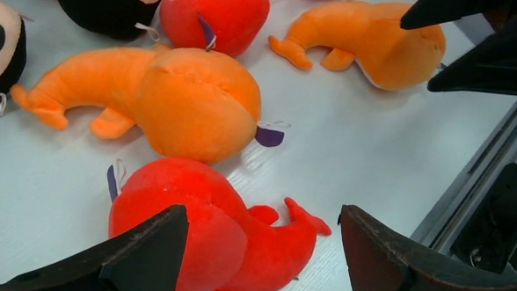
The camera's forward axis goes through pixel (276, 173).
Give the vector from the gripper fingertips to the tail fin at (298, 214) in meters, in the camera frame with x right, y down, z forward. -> (0.029, 0.028, 0.225)
